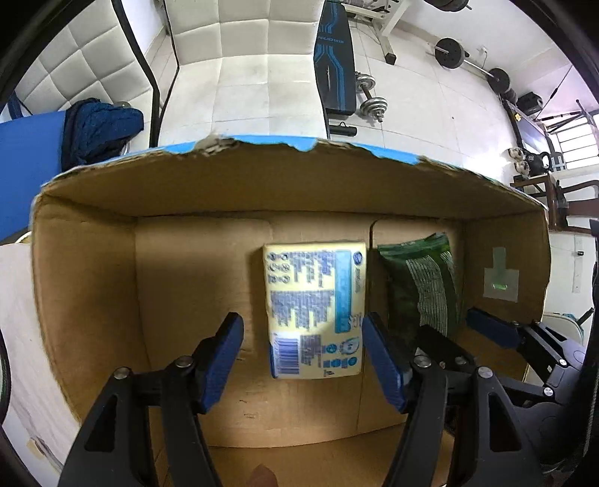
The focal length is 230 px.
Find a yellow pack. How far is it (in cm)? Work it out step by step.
Pixel: (316, 309)
Edge pixels: (266, 312), (364, 309)
Size in pixels = sqrt((364 - 266)**2 + (312 - 309)**2) = 98 px
True size ~ 6.2 cm
Depth = focal length * true size / size in pixels = 230 * 6.2 / 98 = 14.6 cm
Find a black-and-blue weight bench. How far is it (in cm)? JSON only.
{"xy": [335, 64], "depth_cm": 76.4}
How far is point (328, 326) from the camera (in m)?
0.138
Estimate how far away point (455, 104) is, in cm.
105.8
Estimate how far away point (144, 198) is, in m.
0.105
